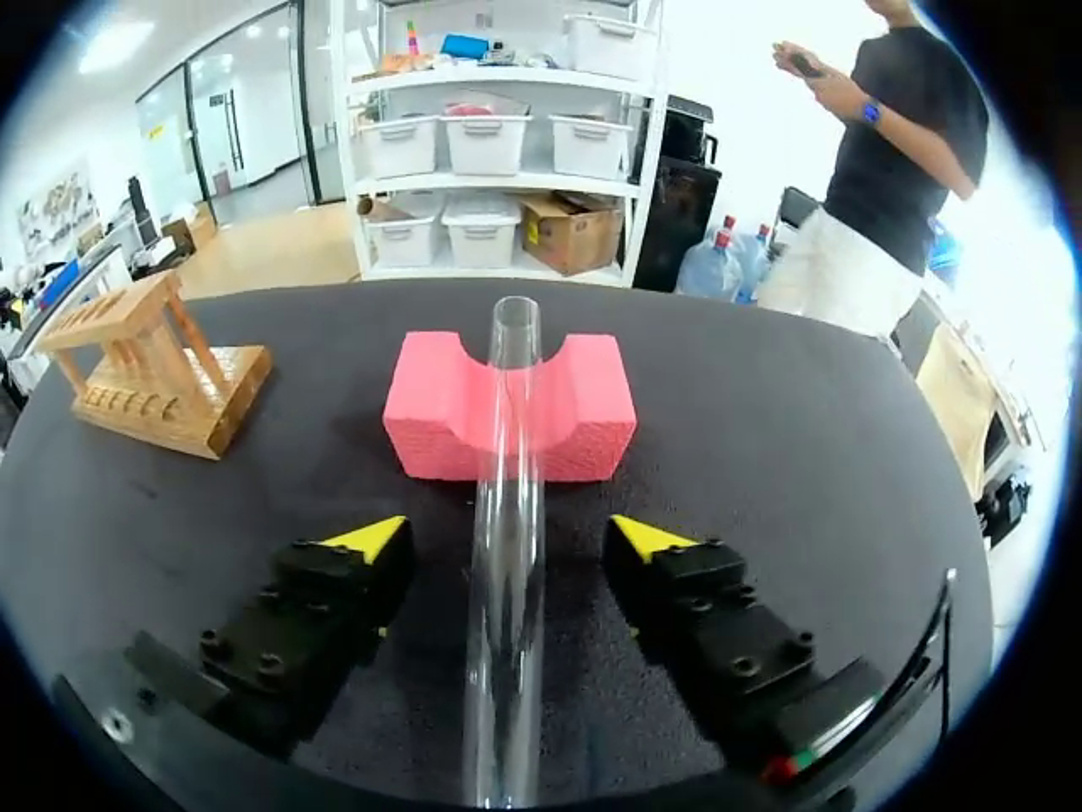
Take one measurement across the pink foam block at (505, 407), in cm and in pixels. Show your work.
True size ≈ 7.8 cm
Endpoints: (386, 406), (633, 409)
Size in the image = sqrt((633 - 386)^2 + (409 - 406)^2) = 247 px
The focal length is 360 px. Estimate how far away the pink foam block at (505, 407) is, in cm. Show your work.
Depth = focal length * true size / size in the image = 360 * 7.8 / 247 = 11.4 cm
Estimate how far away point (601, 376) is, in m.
0.117
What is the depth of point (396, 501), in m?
0.124
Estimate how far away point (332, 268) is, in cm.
178.9
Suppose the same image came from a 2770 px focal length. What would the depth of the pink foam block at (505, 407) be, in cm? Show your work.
Depth = focal length * true size / size in the image = 2770 * 7.8 / 247 = 87.5 cm
